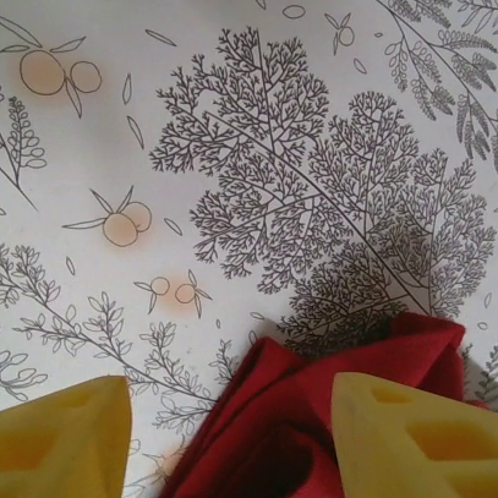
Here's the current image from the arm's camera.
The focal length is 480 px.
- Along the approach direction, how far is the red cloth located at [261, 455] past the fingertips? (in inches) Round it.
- 2 in ahead.
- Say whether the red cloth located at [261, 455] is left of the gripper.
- No
